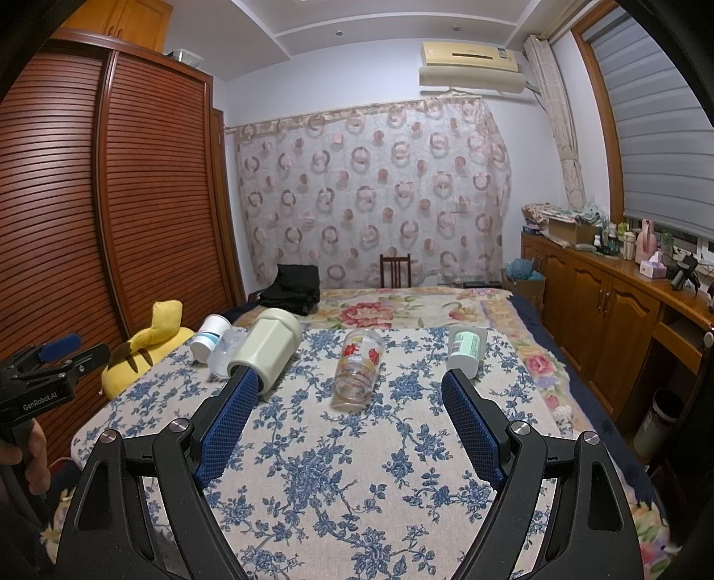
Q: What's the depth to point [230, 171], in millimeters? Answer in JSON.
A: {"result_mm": 2112}
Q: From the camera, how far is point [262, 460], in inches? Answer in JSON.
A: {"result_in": 10.0}
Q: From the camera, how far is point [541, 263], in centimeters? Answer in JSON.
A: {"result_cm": 158.8}
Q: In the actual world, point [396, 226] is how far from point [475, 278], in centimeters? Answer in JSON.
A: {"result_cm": 75.6}
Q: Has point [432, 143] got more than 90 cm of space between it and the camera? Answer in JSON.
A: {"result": true}
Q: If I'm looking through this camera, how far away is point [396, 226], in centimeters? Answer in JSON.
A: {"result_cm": 207.5}
